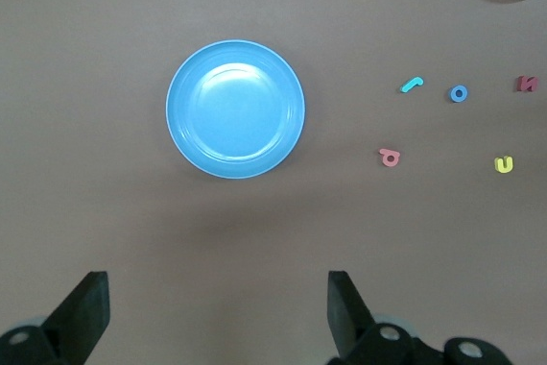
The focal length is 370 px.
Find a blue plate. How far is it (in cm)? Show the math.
Position in the image: (234, 108)
Edges: (187, 60), (284, 158)
Apparent span = √((284 - 187)² + (158 - 60)²) = 138 px
True span ≈ 19.6 cm
Depth = focal length × true span / apparent span = 370 × 19.6 / 138 = 52.6 cm
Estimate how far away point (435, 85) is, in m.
0.55
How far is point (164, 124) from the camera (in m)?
0.55
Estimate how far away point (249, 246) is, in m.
0.58
